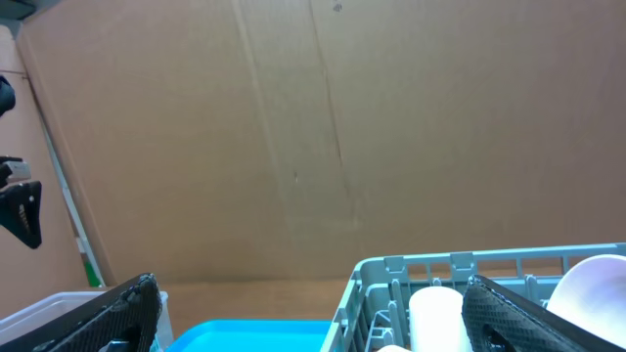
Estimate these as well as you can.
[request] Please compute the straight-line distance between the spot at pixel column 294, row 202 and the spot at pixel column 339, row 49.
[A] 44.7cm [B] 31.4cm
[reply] B
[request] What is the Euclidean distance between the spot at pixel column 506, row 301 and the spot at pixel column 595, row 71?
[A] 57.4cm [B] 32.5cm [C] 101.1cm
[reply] A
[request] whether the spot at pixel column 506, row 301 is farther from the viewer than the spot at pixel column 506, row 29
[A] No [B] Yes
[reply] A
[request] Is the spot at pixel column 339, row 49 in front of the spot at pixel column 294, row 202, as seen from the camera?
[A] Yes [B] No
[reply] A
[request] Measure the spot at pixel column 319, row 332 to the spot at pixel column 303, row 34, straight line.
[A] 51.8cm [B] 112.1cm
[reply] A
